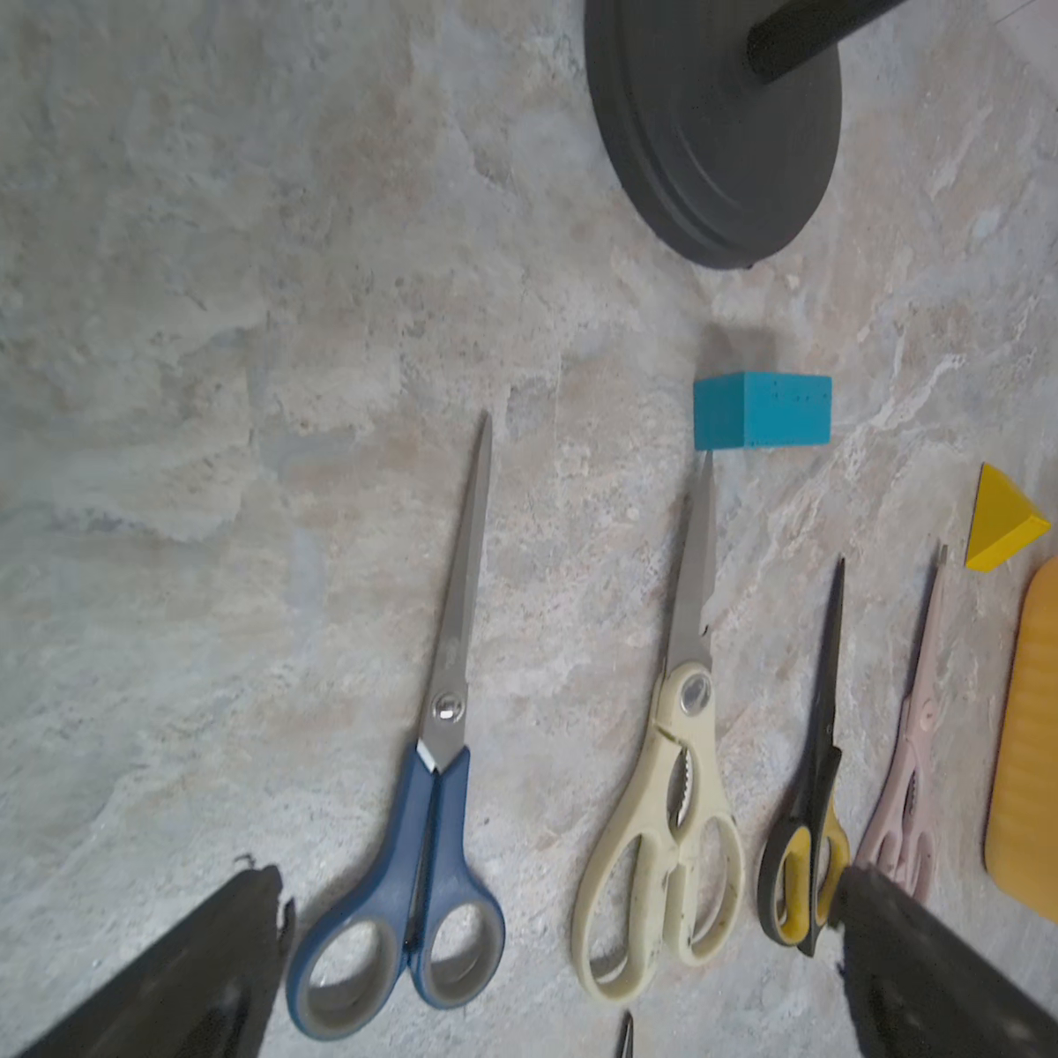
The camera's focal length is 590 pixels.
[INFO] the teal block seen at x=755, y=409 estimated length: 2.1 inches
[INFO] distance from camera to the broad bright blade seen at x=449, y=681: 7.0 inches
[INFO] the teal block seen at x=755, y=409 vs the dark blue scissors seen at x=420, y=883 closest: the dark blue scissors
